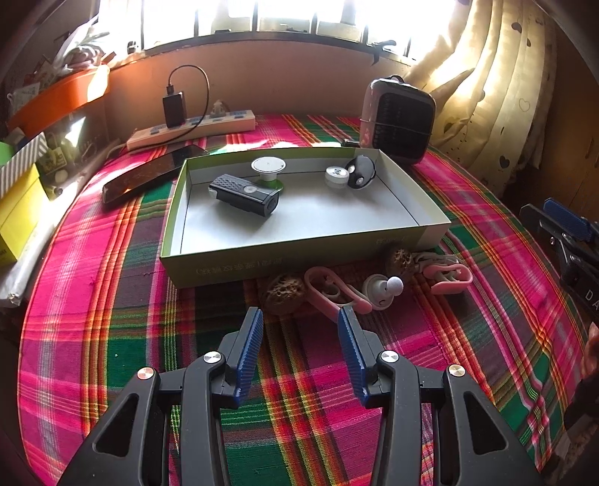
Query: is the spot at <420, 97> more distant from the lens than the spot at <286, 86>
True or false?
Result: false
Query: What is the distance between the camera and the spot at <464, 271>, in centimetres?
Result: 16.9 centimeters
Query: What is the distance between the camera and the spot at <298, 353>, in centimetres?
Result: 13.4 centimeters
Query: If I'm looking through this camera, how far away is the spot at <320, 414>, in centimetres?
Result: 10.9 centimeters
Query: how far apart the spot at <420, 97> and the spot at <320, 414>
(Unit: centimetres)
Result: 38.7 centimeters
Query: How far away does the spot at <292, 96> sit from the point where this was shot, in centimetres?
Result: 47.1 centimeters
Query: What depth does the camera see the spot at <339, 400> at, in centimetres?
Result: 11.5 centimeters
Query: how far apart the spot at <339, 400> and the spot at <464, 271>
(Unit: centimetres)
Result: 15.3 centimeters
